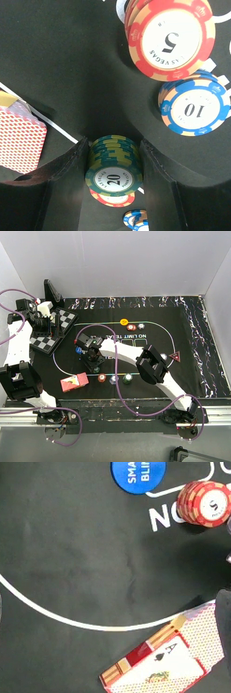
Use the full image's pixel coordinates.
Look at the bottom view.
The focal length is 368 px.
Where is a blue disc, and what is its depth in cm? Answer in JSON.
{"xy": [137, 465], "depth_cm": 31.6}
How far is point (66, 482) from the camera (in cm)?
30.7
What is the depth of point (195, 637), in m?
0.366
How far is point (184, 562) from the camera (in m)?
0.359
